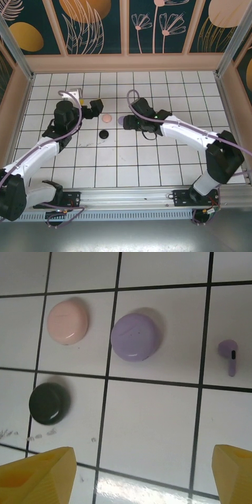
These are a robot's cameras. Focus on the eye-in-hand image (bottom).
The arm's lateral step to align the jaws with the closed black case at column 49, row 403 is 0.10 m to the left.
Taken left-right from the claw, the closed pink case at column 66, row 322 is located 0.08 m to the left.
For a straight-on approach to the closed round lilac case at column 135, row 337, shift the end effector 0.01 m to the left and 0.02 m up.
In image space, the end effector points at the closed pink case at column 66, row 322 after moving up.
